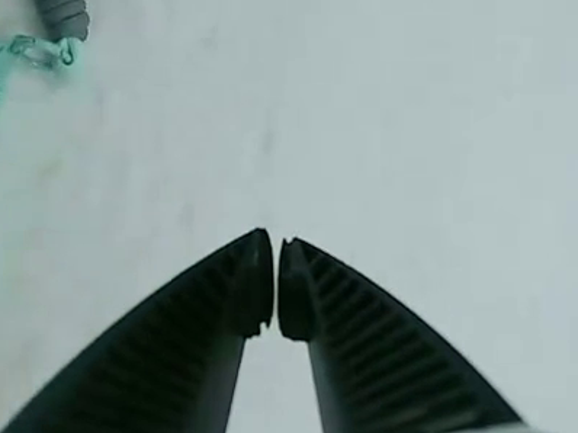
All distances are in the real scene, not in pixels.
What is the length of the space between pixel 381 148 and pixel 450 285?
75 millimetres

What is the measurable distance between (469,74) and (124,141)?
0.532 ft

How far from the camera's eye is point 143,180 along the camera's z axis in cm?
28.8

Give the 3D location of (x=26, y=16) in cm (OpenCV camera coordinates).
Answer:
(-10.7, -8.2, 27.1)

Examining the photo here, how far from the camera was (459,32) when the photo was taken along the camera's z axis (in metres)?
0.297

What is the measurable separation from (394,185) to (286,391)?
10.8cm

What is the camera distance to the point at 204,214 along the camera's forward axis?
0.295 m

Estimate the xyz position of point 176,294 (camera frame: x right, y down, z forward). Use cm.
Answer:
(-2.0, 1.4, 12.0)

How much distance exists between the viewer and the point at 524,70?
304 millimetres

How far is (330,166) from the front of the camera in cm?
29.9

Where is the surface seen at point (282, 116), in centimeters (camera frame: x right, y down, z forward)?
(-0.3, -4.5, 29.4)

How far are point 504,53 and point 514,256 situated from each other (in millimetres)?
98

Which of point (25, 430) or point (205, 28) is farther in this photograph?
point (205, 28)

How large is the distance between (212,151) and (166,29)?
5.6 cm

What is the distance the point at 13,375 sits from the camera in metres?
0.291

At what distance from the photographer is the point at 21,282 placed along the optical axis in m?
0.286

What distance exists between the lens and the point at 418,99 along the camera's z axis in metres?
0.300

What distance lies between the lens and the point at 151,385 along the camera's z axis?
3.84 inches

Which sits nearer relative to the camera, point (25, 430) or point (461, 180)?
point (25, 430)

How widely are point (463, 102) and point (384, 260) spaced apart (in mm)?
85
